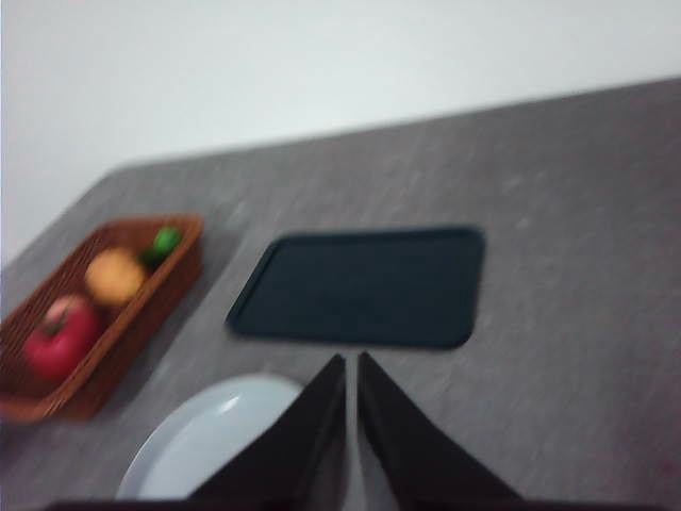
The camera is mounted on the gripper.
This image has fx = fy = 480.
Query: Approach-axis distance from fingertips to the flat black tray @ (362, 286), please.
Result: I'd say 355 millimeters.
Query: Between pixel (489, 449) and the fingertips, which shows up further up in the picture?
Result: In the picture, the fingertips appear further up.
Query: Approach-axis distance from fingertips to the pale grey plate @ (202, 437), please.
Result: I'd say 238 millimeters.
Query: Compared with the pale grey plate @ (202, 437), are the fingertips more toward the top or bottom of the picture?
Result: The fingertips are nearer the top of the picture than the pale grey plate @ (202, 437).
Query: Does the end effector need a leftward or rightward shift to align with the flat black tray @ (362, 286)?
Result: Right, judging by the image.
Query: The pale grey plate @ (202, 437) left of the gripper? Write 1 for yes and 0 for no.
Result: 1
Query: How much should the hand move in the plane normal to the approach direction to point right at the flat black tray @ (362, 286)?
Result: Move 14 millimeters right and 143 millimeters down.
